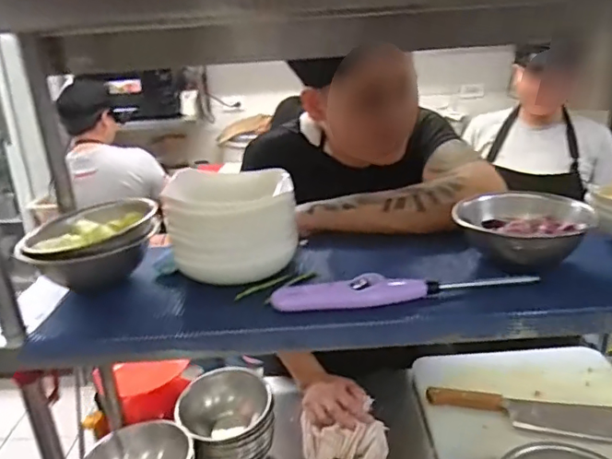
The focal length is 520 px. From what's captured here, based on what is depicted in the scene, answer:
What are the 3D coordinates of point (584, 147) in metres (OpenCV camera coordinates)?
(0.725, -0.215, 1.356)

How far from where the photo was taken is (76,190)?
62.75 inches

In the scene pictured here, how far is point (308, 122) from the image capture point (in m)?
0.90

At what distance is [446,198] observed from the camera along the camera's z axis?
0.71m

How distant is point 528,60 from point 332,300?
1.08 metres

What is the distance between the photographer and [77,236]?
615mm

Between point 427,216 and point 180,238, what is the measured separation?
33.3 centimetres

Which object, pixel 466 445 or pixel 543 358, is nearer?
pixel 466 445

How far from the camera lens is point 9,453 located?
193.9 cm

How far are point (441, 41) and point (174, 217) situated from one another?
1.533 ft

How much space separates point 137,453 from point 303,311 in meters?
0.42

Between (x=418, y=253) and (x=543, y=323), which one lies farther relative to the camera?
(x=418, y=253)

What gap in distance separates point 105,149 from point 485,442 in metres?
1.32

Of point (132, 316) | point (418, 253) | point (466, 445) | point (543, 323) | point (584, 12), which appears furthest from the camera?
point (584, 12)

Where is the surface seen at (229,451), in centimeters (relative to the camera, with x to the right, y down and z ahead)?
(-12.0, 34.5, 81.4)

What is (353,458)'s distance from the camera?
875 millimetres

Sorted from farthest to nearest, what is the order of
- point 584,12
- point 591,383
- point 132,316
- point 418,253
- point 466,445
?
point 584,12 > point 591,383 > point 466,445 > point 418,253 > point 132,316

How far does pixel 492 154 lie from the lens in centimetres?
146.0

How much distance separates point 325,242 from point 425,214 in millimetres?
145

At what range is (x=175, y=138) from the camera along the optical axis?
2.47m

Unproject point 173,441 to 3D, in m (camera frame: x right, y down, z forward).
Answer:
(-0.204, 0.328, 0.808)

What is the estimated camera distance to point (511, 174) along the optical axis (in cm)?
144.8

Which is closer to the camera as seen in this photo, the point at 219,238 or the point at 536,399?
the point at 219,238
